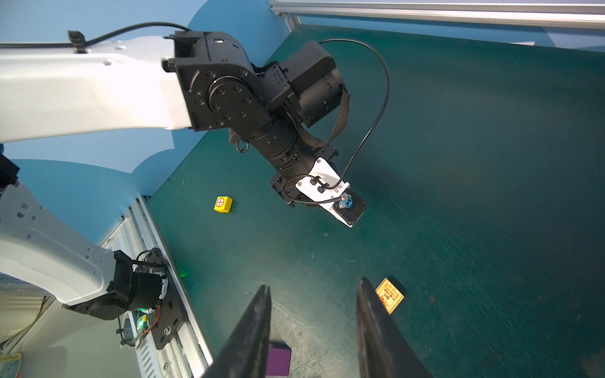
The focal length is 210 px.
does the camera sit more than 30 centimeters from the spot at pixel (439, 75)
yes
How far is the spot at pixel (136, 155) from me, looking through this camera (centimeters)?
~59.9 centimeters
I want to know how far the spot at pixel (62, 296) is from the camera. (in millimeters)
~290 millimeters
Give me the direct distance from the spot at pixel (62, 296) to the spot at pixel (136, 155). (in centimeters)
~39.8 centimeters
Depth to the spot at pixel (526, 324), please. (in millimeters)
~232 millimeters
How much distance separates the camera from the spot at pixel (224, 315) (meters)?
~0.376 meters
